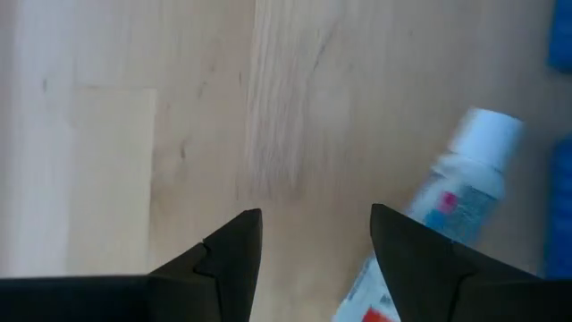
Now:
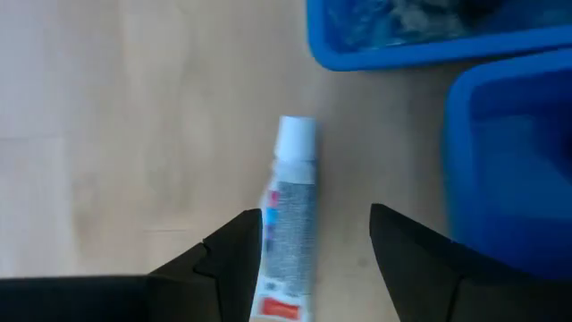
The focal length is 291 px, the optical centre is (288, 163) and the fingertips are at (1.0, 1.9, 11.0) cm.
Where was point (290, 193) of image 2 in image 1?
[466, 201]
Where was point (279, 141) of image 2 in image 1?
[462, 135]
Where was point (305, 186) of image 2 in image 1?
[486, 197]
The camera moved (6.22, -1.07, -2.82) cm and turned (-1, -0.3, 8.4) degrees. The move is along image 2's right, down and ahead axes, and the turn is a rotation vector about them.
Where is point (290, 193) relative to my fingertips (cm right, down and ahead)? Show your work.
Same point in image 1: (466, 201)
Lens distortion: small
With the camera's turn undone = (466, 201) rotated by (1, 0.3, -8.4) degrees = (471, 169)
Parallax in x = 471 - 290 = 181 px
Pixels from centre = 471 - 288 = 183 px
Depth = (focal length * move right - pixels from centre * move ahead) / parallax = (291 * 6.22 - 183 * (-2.82)) / 181 = (1810.02 - (-516.06)) / 181 = 2326.08 / 181 = 12.9 cm
Right of the camera = (x - centre x) * depth / focal length = (290 - 288) * 12.9 / 291 = 0.1 cm
Down from the camera = (y - centre y) * depth / focal length = (193 - 163) * 12.9 / 291 = 1.3 cm
Offset = (right, down, depth) - fingertips = (0.1, 1.3, 12.9) - (1.0, 1.9, 11.0) = (-0.9, -0.6, 1.9) cm
Between the fingers? no
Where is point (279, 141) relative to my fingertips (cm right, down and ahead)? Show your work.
Same point in image 1: (462, 135)
Lens distortion: small
With the camera's turn undone = (462, 135) rotated by (1, 0.3, -8.4) degrees = (458, 104)
Parallax in x = 458 - 279 = 179 px
Pixels from centre = 458 - 288 = 170 px
Depth = (focal length * move right - pixels from centre * move ahead) / parallax = (291 * 6.22 - 170 * (-2.82)) / 179 = (1810.02 - (-479.4)) / 179 = 2289.42 / 179 = 12.8 cm
Right of the camera = (x - centre x) * depth / focal length = (279 - 288) * 12.8 / 291 = -0.4 cm
Down from the camera = (y - centre y) * depth / focal length = (141 - 163) * 12.8 / 291 = -1.0 cm
Offset = (right, down, depth) - fingertips = (-0.4, -1.0, 12.8) - (1.0, 1.9, 11.0) = (-1.4, -2.9, 1.8) cm
Between the fingers? no
